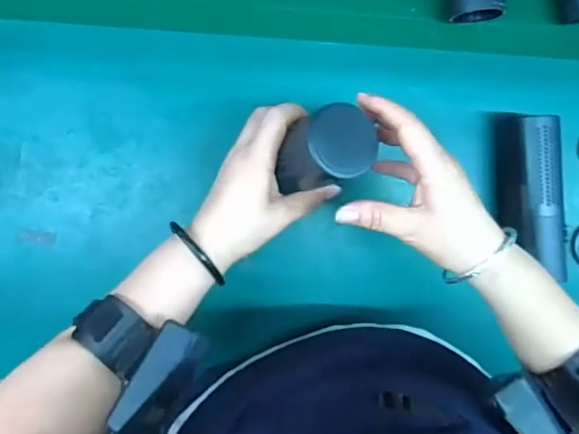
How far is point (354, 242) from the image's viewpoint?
0.569 m

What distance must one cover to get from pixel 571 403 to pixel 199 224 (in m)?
0.271

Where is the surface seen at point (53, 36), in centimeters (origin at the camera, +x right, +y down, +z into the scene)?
(-23.5, -18.1, 50.4)

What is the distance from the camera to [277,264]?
1.801 ft

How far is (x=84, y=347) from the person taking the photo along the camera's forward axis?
13.55 inches

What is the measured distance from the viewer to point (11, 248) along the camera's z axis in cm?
51.8

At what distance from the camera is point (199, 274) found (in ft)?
1.271

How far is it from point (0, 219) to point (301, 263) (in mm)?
300

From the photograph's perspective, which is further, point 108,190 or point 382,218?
point 108,190

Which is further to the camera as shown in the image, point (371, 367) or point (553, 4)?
point (553, 4)

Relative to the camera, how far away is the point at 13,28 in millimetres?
502

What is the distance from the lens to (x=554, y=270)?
510 mm

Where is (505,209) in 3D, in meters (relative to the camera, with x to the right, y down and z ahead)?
(0.222, -0.009, 0.532)

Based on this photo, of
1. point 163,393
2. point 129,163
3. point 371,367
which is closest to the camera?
point 163,393

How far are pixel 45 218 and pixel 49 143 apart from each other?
0.074 meters

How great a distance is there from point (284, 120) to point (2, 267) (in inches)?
12.97

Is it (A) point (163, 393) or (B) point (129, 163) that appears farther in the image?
(B) point (129, 163)

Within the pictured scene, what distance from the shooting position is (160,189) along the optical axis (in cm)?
51.3

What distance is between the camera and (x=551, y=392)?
13.46 inches

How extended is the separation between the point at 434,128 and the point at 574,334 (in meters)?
0.291

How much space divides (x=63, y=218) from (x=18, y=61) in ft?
0.533

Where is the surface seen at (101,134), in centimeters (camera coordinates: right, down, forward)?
(-18.3, -8.3, 50.4)

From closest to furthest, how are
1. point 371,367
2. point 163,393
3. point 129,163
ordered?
point 163,393
point 371,367
point 129,163
